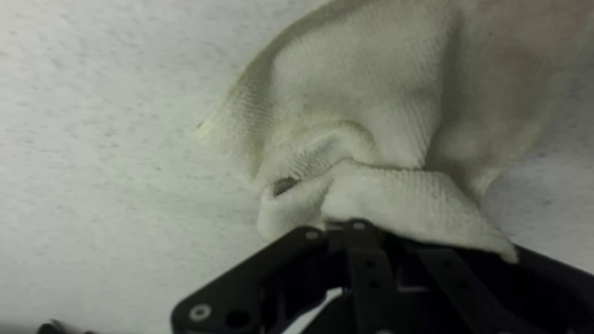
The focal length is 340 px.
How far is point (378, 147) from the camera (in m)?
0.15
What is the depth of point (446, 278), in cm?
9.2
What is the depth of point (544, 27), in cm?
13.0
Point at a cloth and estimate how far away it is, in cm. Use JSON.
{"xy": [401, 93], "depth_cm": 13.7}
